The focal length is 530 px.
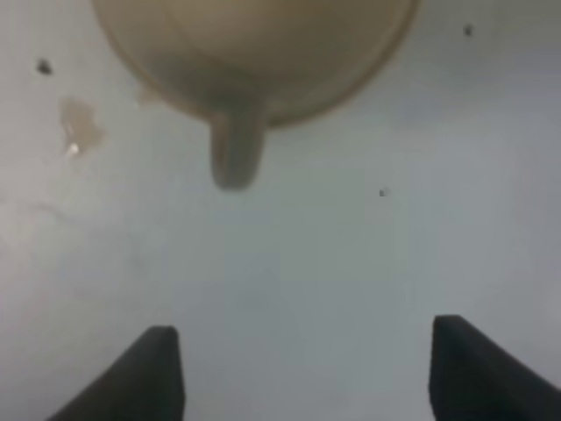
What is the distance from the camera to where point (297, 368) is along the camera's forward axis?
0.816ft

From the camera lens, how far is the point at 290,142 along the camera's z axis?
21.0 centimetres

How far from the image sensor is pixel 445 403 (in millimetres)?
108

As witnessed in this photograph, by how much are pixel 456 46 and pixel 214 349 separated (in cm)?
16.1

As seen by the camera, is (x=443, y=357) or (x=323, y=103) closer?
(x=443, y=357)

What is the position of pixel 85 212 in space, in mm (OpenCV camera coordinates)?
(-77, 0, 211)

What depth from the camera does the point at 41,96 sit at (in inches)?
7.63

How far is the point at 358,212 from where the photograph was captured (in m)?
0.22

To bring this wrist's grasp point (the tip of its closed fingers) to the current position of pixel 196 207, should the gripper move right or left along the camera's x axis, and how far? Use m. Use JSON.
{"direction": "left", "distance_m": 0.037}

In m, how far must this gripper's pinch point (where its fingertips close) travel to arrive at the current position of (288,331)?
0.12

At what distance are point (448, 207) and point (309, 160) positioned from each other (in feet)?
0.21

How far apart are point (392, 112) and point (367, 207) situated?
0.132ft

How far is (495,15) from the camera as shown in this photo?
203 mm

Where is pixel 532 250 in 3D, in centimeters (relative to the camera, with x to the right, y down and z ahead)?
(11.2, 1.7, 24.1)

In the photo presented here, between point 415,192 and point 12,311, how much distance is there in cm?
17.3

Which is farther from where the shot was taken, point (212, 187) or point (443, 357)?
point (212, 187)

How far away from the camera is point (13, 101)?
0.19 meters

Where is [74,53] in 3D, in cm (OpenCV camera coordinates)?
(-7.3, -5.6, 19.0)

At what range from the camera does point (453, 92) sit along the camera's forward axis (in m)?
0.21

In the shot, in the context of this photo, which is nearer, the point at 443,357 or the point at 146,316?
the point at 443,357

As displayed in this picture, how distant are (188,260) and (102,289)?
38mm

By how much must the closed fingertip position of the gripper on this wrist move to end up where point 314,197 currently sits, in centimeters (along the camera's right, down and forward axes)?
(1.1, -3.6, 10.0)

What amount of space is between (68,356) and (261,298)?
0.09 m

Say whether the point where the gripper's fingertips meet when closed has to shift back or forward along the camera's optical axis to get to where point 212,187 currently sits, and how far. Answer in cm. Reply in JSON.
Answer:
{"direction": "forward", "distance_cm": 9.3}

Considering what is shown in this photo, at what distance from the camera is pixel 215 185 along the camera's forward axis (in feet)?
0.70
